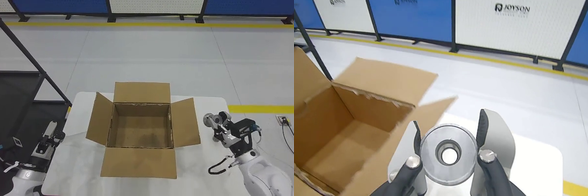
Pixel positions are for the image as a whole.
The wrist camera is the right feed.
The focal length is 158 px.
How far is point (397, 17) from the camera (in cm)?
251.4
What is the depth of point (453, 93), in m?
1.682
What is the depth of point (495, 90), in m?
1.723
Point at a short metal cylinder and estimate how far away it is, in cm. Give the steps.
Pixel: (432, 152)
Edges: (445, 185), (451, 124)
Apparent size = √((451 - 445)² + (185 - 124)²) = 61 px
Real size ≈ 4.2 cm
Distance = focal length × real size / apparent size = 158 × 4.2 / 61 = 10.9 cm
